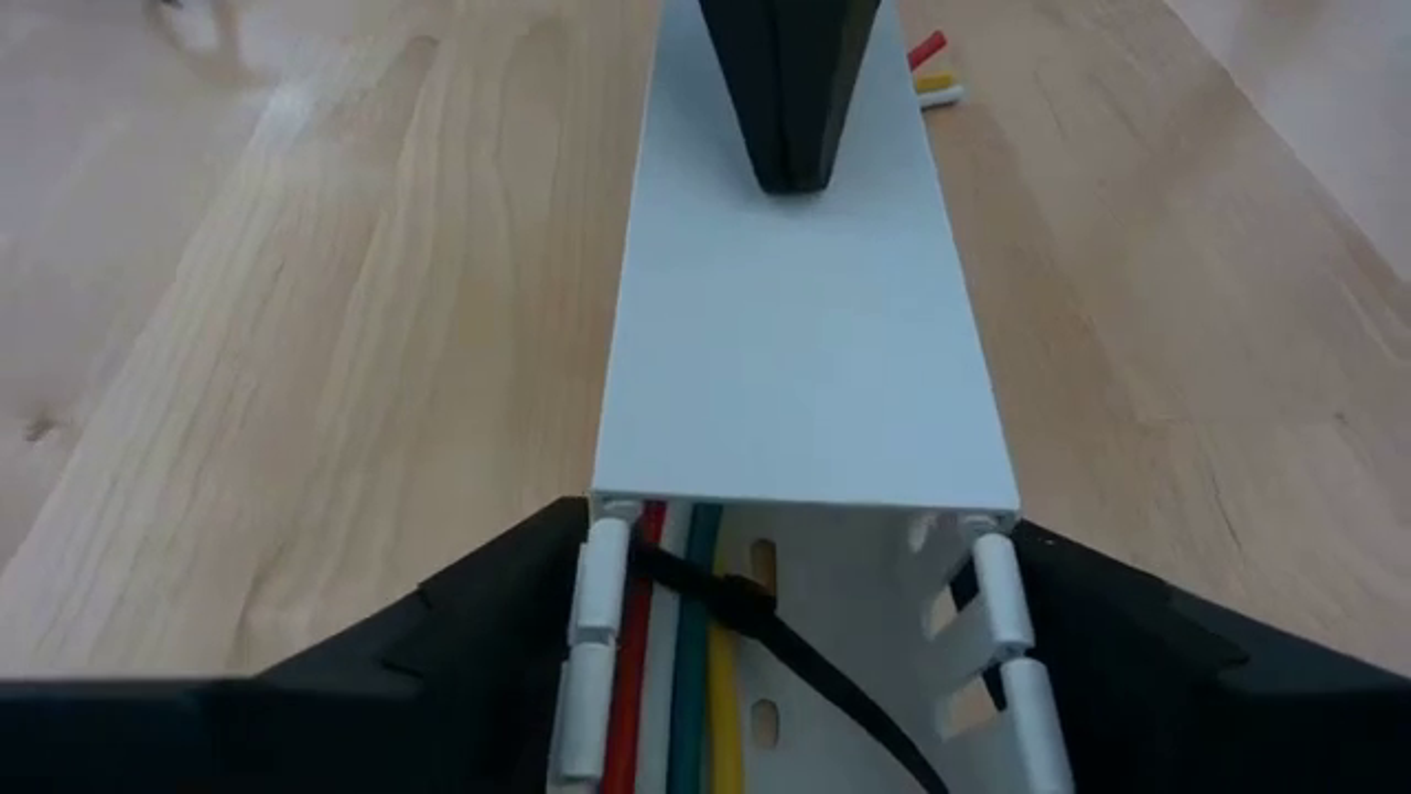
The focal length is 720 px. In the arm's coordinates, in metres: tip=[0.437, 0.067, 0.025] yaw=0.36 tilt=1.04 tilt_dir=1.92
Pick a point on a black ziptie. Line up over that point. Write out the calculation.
Black ziptie: pixel (761, 629)
Where the gripper would land: (776, 528)
Gap right in the image ≈ -0.001 m
Gap up in the image ≈ -0.009 m
Image right, in the arm's axes = (cos(yaw), sin(yaw)) = (cos(0.36), sin(0.36)) = (0.936, 0.352)
Image up, in the arm's axes = (-sin(yaw), cos(yaw)) = (-0.352, 0.936)
Move = gap right × image right + gap up × image up = -0.001 × (0.936, 0.352) + (-0.009) × (-0.352, 0.936) = (0.002, -0.009) m
New position = tip + move = (0.437, 0.067) + (0.002, -0.009) = (0.439, 0.058) m
Length of the move = √(0.002² + (-0.009)²) = 0.009 m
Lined up before the move (within 0.02 m)? 0.009 < 0.02, so yes
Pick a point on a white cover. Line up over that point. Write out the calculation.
White cover: pixel (799, 331)
Where the gripper would land: (776, 528)
Gap right in the image ≈ 0.002 m
Gap up in the image ≈ 0.016 m
Image right, in the arm's axes = (cos(yaw), sin(yaw)) = (cos(0.36), sin(0.36)) = (0.936, 0.352)
Image up, in the arm's axes = (-sin(yaw), cos(yaw)) = (-0.352, 0.936)
Move = gap right × image right + gap up × image up = 0.002 × (0.936, 0.352) + 0.016 × (-0.352, 0.936) = (-0.004, 0.016) m
New position = tip + move = (0.437, 0.067) + (-0.004, 0.016) = (0.433, 0.083) m
Length of the move = √((-0.004)² + 0.016²) = 0.016 m
Lined up before the move (within 0.02 m)? 0.016 < 0.02, so yes
